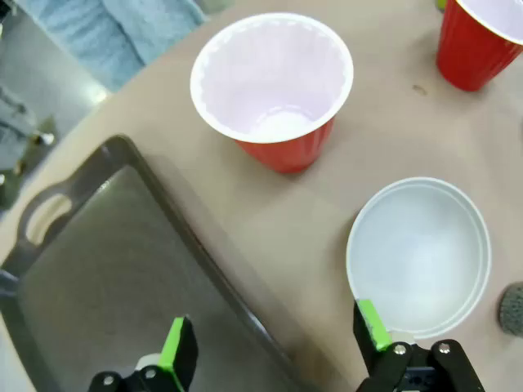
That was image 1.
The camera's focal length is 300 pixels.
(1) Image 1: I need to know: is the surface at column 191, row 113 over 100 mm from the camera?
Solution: yes
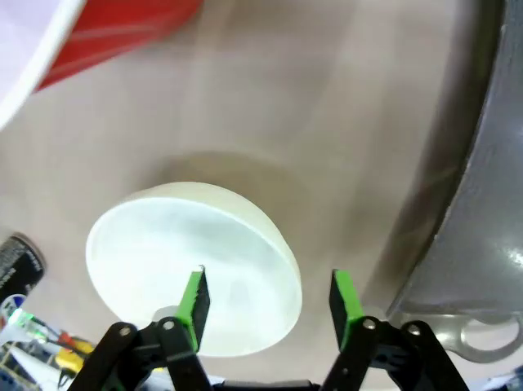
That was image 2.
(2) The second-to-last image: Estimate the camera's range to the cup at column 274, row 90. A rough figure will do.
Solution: roughly 242 mm
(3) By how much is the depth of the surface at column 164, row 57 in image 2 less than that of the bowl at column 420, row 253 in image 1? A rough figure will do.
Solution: 82 mm
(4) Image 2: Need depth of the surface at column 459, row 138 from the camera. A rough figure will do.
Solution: roughly 134 mm
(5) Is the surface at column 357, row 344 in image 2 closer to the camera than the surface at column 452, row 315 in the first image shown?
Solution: yes
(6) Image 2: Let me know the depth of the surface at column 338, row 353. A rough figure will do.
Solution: roughly 236 mm
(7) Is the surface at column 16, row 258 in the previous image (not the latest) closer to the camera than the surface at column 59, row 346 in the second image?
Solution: yes
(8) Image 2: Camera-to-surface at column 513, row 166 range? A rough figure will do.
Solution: roughly 133 mm
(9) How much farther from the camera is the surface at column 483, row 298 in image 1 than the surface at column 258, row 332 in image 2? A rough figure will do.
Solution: 61 mm
